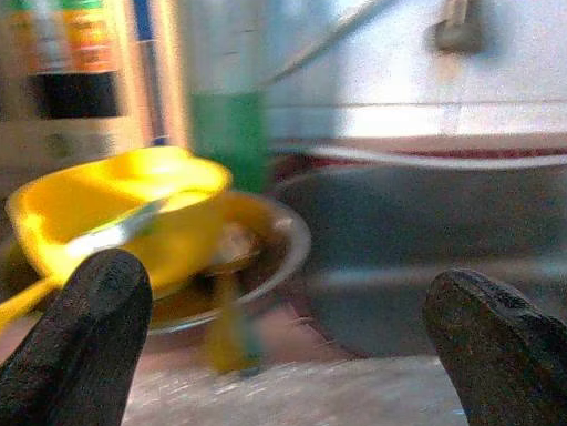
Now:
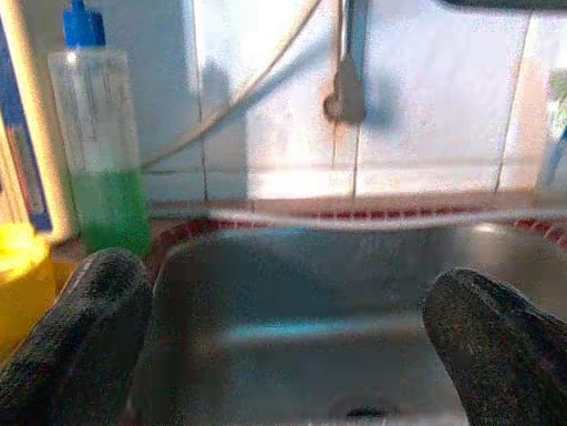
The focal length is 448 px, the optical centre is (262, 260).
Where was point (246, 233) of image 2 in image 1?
[349, 171]
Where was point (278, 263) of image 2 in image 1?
[378, 204]
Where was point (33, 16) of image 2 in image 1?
out of view
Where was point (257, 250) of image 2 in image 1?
[358, 189]
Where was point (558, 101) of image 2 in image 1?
out of view
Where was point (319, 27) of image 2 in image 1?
out of view
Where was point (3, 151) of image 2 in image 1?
[127, 68]
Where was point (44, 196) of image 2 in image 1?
[166, 121]
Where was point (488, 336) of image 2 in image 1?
on the gripper
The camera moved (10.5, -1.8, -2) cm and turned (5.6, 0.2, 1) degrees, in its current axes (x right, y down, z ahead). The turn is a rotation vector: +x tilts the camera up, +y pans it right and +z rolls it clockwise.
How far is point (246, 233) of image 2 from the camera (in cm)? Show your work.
In image 1: (349, 171)
Lens distortion: small
Without the rotation = (349, 171) rotated by (-5.6, -0.2, -1) degrees = (345, 214)
Parallax in x = 345 - 246 = 99 px
Pixels from centre = 345 - 262 = 83 px
Depth = (focal length * move right - pixels from centre * move ahead) / parallax = (448 * 10.5 - 83 * (-2)) / 99 = (4704 - (-166)) / 99 = 4870 / 99 = 49.2 cm
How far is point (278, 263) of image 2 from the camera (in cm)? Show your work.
In image 1: (378, 204)
Lens distortion: small
Without the rotation = (378, 204) rotated by (-5.6, -0.2, -1) degrees = (375, 246)
Parallax in x = 375 - 278 = 97 px
Pixels from centre = 375 - 262 = 113 px
Depth = (focal length * move right - pixels from centre * move ahead) / parallax = (448 * 10.5 - 113 * (-2)) / 97 = (4704 - (-226)) / 97 = 4930 / 97 = 50.8 cm
